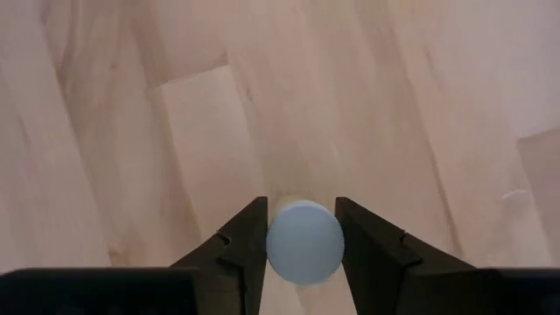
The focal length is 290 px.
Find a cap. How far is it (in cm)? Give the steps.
Position in the image: (304, 242)
Edge pixels: (295, 284), (315, 202)
Size in the image = √((315 − 295)² + (284 − 202)²) = 84 px
Actual size ≈ 2.8 cm
Depth = focal length × actual size ÷ size in the image = 290 × 2.8 ÷ 84 = 9.7 cm
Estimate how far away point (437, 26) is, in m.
0.157
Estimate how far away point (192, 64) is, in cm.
15.5
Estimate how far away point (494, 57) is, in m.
0.158
